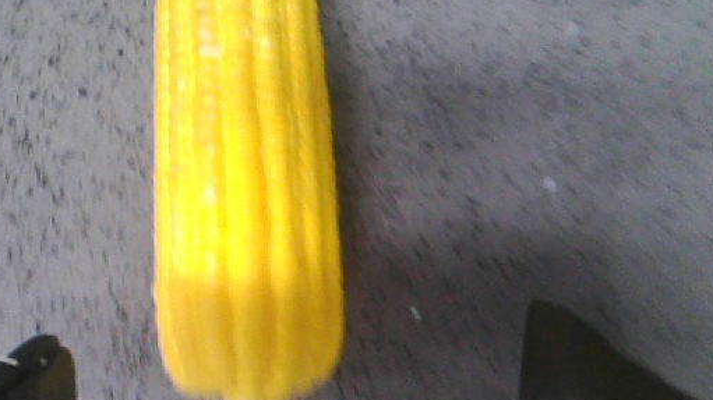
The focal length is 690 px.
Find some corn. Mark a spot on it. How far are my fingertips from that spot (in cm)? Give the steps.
Where the fingertips would meet: at (307, 381), depth ≈ 11.7 cm
Corn: at (249, 298), depth ≈ 16.5 cm
Ahead = object depth − fingertip depth = 16.5 − 11.7 = 4.8 cm
Right of the fingertips ≈ -1.3 cm
Down from the fingertips ≈ -0.6 cm
Distance = √(ahead² + right² + down²) = √(4.8² + (-1.3)² + (-0.6)²) = 5.0 cm
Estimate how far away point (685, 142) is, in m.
0.221
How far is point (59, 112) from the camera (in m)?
0.219
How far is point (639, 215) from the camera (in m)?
0.216
